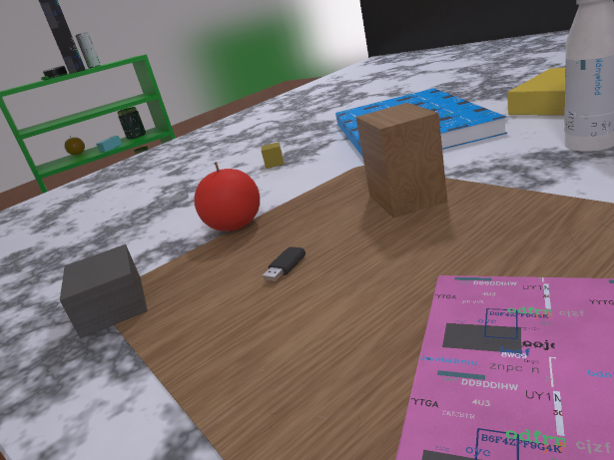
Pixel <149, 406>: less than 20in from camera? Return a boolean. True
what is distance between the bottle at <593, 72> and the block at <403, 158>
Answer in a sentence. I get 7.8in.
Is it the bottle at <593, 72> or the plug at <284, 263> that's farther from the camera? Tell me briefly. The bottle.
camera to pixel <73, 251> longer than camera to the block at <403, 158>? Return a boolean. True
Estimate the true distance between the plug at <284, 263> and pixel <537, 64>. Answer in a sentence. The distance is about 28.6in.
